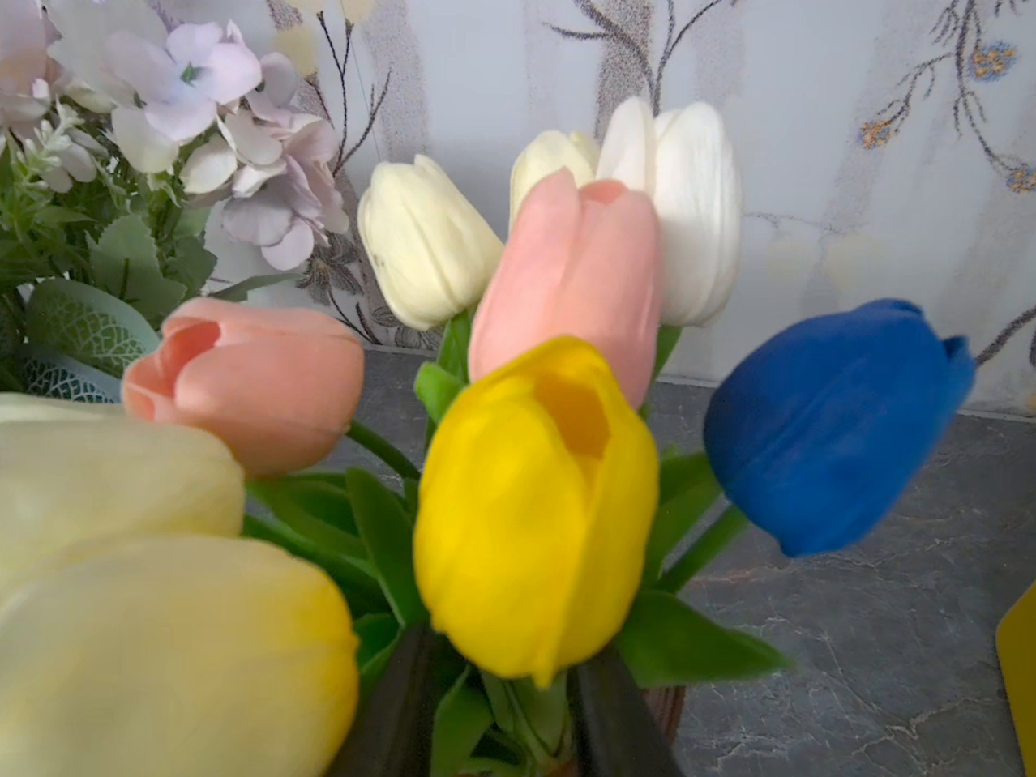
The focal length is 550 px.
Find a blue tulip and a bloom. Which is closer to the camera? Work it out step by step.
Blue tulip: at (830, 416), depth ≈ 8.9 cm
Bloom: at (435, 250), depth ≈ 12.8 cm
Depths: 8.9 < 12.8
Closer to the camera: blue tulip
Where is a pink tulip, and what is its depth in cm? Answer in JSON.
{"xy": [575, 284], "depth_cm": 9.0}
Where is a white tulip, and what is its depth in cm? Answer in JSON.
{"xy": [668, 156], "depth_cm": 11.1}
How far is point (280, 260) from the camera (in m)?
0.209
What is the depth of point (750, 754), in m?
0.304
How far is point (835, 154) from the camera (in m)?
0.389
